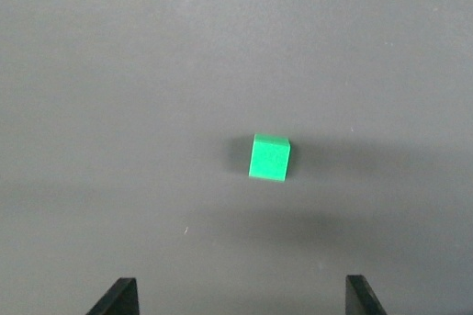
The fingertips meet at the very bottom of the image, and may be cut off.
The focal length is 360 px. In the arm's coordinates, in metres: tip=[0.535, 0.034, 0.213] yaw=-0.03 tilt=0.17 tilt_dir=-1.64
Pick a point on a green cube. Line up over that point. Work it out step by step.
Green cube: at (270, 158)
Going straight down, the gripper lands at: (256, 172)
Gap right in the picture ≈ 0.014 m
Gap up in the picture ≈ 0.021 m
Picture right, in the arm's axes = (cos(yaw), sin(yaw)) = (cos(-0.03), sin(-0.03)) = (1.000, -0.030)
Picture up, in the arm's axes = (-sin(yaw), cos(yaw)) = (0.030, 1.000)
Move = gap right × picture right + gap up × picture up = 0.014 × (1.000, -0.030) + 0.021 × (0.030, 1.000) = (0.015, 0.021) m
Goal = tip + move = (0.535, 0.034) + (0.015, 0.021) = (0.550, 0.055) m
Length of the move = √(0.015² + 0.021²) = 0.026 m
Lined up to begin with (within 0.02 m)? 0.026 ≥ 0.02, so no
